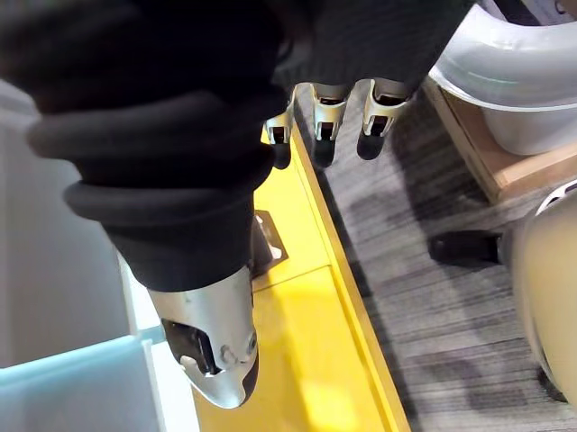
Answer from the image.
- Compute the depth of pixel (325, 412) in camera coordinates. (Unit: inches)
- Estimated at 16.4 inches.
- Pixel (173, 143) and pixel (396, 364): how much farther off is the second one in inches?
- By about 21.2 inches.
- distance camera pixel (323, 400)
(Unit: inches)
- Maybe 16.5 inches.
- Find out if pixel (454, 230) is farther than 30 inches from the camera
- No
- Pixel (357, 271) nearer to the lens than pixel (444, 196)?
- No
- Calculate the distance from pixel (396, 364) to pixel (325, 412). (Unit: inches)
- About 9.9 inches, straight-line.
